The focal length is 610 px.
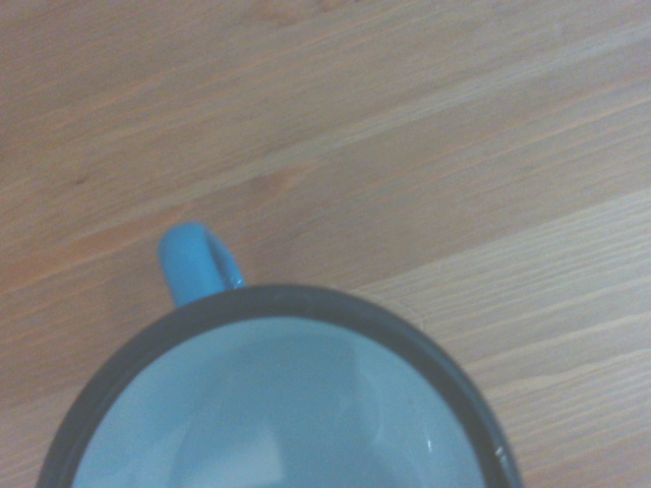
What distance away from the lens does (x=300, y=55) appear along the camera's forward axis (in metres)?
0.211

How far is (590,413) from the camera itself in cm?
18.4

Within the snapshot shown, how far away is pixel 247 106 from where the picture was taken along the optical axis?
210 mm

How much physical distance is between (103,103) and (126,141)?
1.7 centimetres

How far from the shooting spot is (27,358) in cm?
20.0

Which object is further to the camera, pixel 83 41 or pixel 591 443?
pixel 83 41

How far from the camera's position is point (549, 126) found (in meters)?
0.200

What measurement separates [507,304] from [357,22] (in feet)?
0.351

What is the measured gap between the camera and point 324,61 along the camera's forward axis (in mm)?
210

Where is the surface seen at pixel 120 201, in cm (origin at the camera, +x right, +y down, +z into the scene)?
(-6.8, -1.7, 20.7)

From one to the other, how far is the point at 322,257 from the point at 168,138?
0.220 ft

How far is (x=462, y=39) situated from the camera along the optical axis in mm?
208

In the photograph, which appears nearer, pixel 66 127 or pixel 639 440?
pixel 639 440

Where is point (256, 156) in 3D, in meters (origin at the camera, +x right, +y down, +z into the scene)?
(-0.022, -0.032, 0.207)

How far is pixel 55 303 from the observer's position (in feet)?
0.666

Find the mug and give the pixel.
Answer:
[275,417]

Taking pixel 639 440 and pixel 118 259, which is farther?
pixel 118 259

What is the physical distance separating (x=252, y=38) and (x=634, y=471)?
0.599 ft
